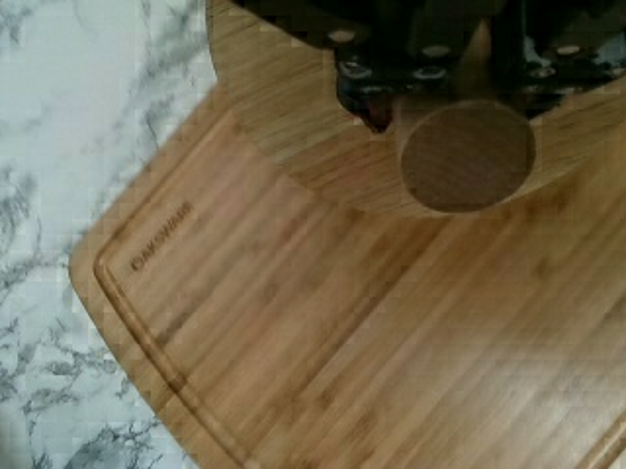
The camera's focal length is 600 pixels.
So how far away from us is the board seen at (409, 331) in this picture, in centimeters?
28.9 cm.
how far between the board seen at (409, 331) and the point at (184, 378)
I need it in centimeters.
12.1 cm.
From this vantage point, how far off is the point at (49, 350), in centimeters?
36.8 cm.
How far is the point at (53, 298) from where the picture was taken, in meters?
0.374 m.
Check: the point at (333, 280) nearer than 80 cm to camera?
Yes.
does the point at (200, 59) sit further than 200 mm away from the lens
Yes.
